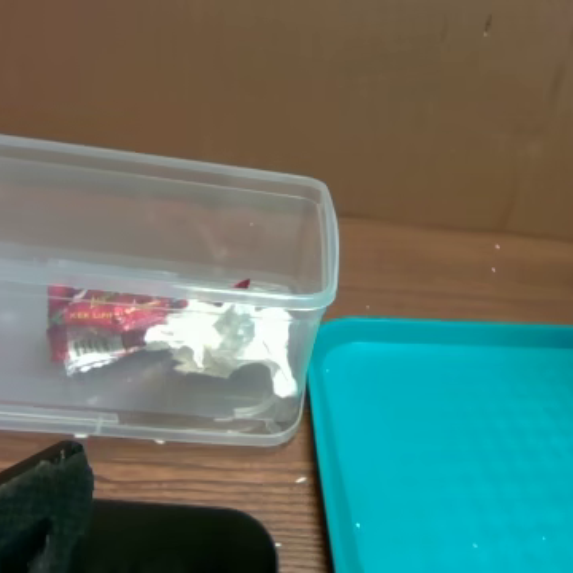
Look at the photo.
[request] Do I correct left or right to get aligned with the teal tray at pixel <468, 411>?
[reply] right
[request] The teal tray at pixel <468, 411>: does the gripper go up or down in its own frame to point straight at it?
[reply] down
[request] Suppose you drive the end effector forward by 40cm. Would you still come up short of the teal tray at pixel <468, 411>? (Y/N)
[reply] N
